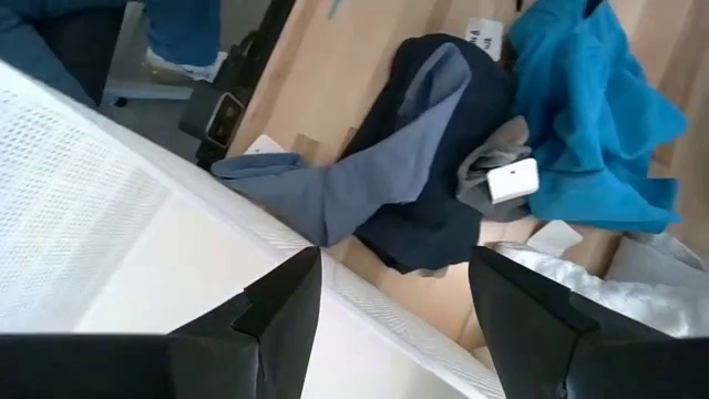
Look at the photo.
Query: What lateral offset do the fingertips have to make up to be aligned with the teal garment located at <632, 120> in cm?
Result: 21.9 right
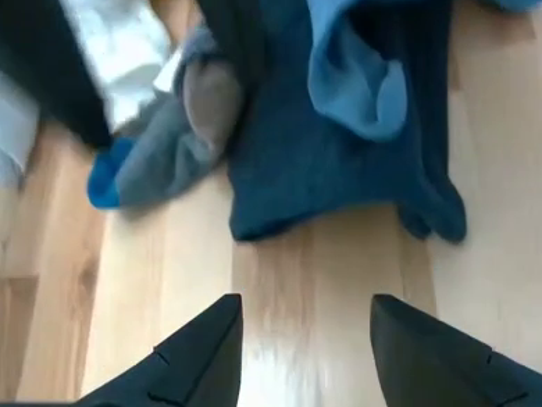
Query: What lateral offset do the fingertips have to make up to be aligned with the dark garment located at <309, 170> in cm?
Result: 1.0 right
